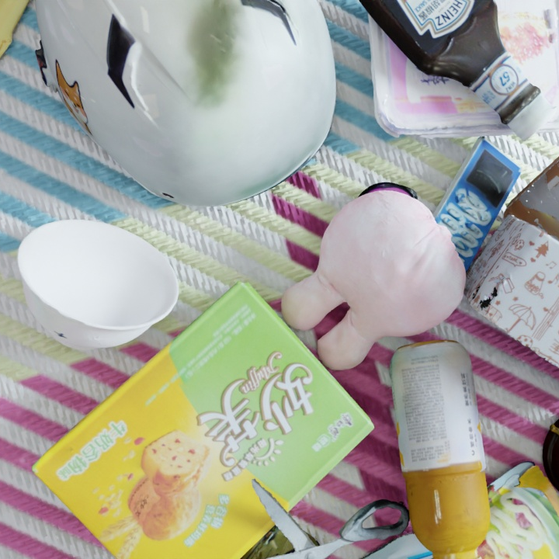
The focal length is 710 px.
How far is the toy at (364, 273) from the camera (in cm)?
57.6
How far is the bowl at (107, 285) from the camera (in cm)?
55.3
